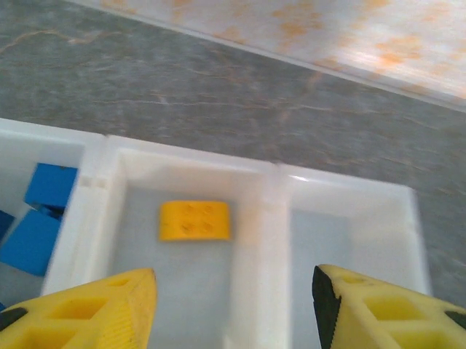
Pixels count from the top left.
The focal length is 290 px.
Project the fingertip-to-yellow lego seen at (194,219) vector onto the approach axis: how long is it? In centimetres, please. Roughly is fine.
About 13 centimeters
Tell me the sideways distance I'd have to cover to line up with the yellow lego seen at (194,219). In centimetres, please. Roughly is fine.
Left by 3 centimeters
